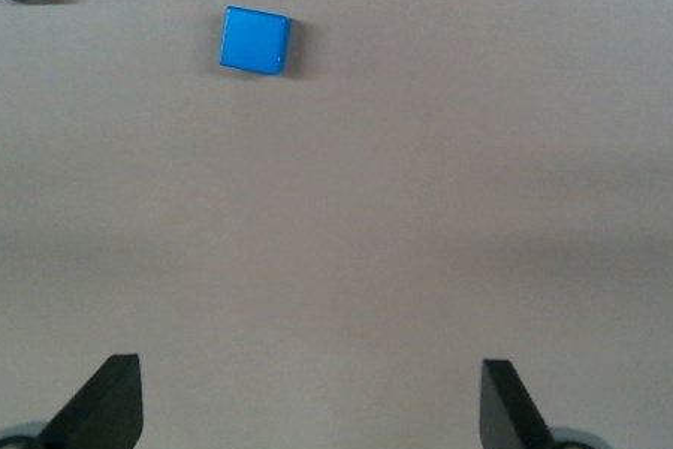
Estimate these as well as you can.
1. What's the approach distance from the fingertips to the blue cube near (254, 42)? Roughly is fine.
about 33 cm
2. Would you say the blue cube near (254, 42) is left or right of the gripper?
left
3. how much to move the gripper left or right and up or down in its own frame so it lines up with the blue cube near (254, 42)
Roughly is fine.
left: 7 cm and up: 12 cm
